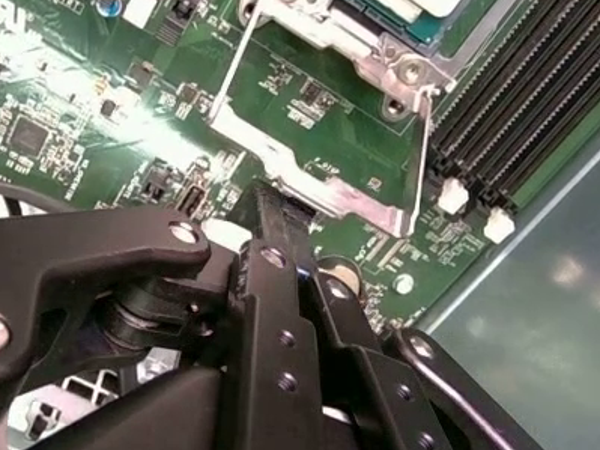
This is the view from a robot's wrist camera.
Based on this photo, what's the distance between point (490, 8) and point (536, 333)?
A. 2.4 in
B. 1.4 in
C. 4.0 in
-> C
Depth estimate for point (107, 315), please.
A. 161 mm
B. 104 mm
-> B
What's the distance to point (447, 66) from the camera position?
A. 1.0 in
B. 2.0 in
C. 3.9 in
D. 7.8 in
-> D
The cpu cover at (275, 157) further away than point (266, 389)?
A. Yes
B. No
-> A
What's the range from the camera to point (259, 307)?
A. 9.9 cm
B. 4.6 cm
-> A
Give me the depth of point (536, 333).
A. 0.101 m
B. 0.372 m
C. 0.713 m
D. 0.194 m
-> D
